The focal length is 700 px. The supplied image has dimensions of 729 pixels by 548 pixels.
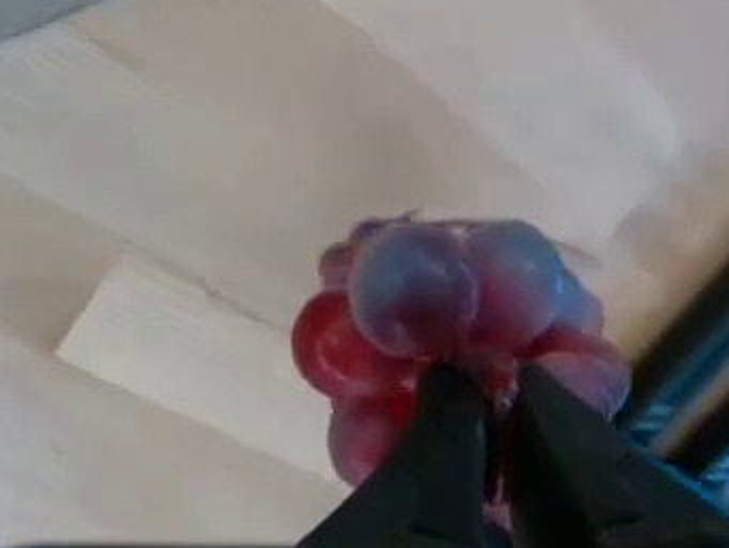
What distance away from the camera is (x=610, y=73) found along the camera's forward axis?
0.228m

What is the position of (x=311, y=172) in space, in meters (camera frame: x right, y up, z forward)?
(-0.016, 0.032, 0.223)

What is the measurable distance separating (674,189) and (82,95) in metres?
0.201

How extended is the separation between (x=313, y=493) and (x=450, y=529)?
0.757ft

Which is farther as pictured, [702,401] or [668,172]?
[702,401]

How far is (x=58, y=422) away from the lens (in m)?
0.243

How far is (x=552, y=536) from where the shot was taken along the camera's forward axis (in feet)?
0.220

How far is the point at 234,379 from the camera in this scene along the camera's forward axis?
0.817 feet

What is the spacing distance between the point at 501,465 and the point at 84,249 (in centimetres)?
17.1

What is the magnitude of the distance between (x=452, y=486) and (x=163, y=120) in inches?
6.69

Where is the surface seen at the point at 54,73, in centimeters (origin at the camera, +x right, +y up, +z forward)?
(-8.5, 5.5, 19.7)

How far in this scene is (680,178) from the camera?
0.250 meters

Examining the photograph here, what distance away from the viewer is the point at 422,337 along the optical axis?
10.0 centimetres

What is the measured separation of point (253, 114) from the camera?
21.2cm

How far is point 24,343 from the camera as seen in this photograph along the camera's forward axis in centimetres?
22.9

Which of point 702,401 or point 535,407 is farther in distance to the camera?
point 702,401

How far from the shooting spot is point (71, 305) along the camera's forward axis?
0.742 ft

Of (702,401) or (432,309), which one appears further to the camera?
(702,401)

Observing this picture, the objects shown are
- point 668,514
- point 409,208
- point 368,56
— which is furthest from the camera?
point 409,208

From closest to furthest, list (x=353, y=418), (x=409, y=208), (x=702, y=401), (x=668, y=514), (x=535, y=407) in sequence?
(x=668, y=514) < (x=535, y=407) < (x=353, y=418) < (x=409, y=208) < (x=702, y=401)

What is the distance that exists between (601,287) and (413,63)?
0.115 meters

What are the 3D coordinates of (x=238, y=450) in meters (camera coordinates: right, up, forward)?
(-0.047, -0.066, 0.262)

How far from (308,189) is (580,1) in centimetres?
10.4
